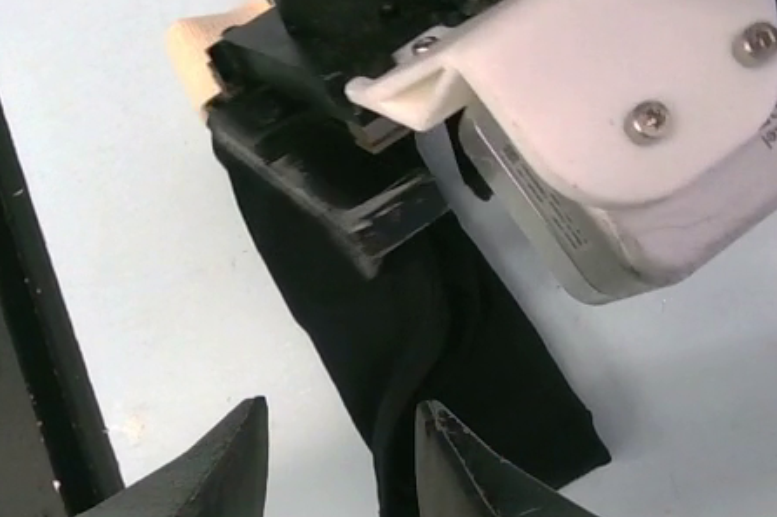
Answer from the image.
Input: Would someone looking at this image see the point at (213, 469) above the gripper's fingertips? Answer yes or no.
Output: No.
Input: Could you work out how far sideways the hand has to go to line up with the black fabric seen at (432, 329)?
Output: 0.034 m to the right or so.
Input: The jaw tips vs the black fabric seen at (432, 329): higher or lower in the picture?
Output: In the picture, the jaw tips appear lower than the black fabric seen at (432, 329).
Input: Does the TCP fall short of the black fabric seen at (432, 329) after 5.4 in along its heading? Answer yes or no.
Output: No
